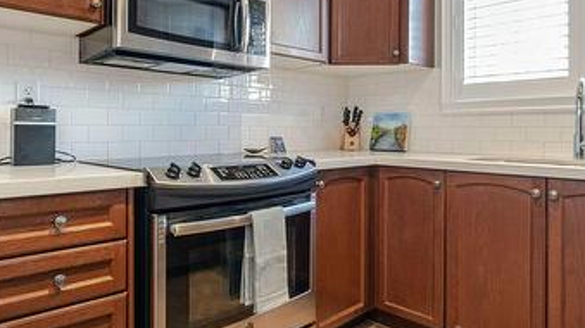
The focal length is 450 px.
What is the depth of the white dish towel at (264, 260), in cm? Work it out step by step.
Edge pixels: (261, 209), (264, 312)
Real size ≈ 38.4 cm
Apparent size = √((264 - 261)² + (312 - 209)²) = 103 px
Distance from the camera = focal length × real size / apparent size = 450 × 38.4 / 103 = 167.8 cm
